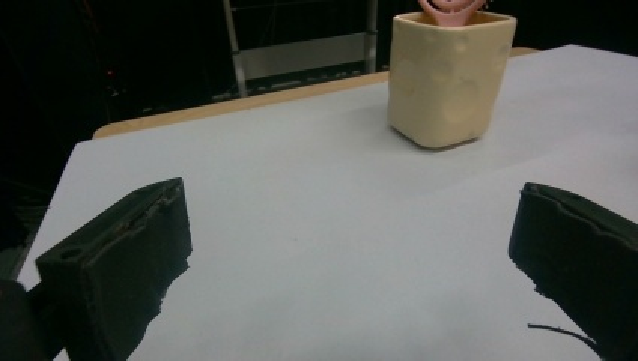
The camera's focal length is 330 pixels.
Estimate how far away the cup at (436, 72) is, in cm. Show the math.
Physical span ≈ 9.7 cm
Endpoints: (390, 70), (501, 77)
Span in pixels = √((501 - 390)² + (77 - 70)²) = 111 px
Depth = focal length · physical span / span in pixels = 330 · 9.7 / 111 = 28.8 cm
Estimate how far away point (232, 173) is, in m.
0.302
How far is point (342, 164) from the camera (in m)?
0.305
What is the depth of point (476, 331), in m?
0.169
